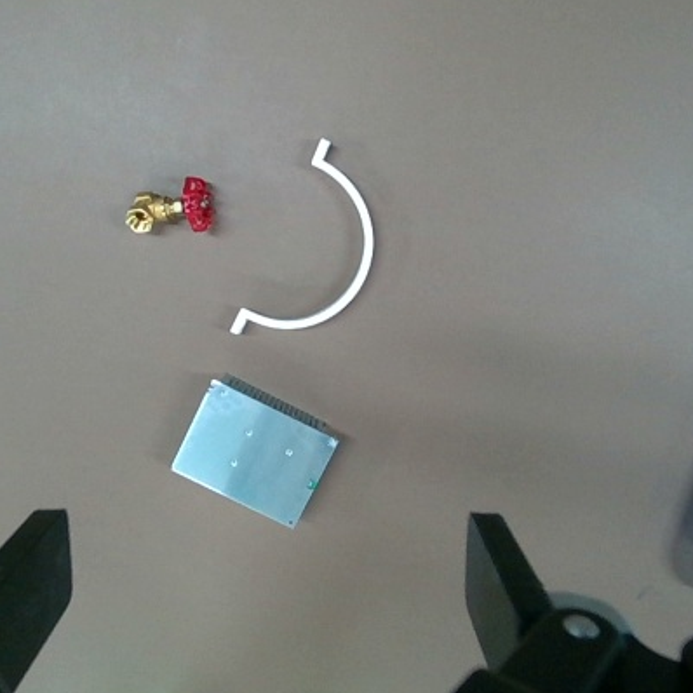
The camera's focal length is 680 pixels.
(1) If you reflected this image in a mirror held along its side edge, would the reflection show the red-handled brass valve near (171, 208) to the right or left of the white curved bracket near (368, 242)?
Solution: right
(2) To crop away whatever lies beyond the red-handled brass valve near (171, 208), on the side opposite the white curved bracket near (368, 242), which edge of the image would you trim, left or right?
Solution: left
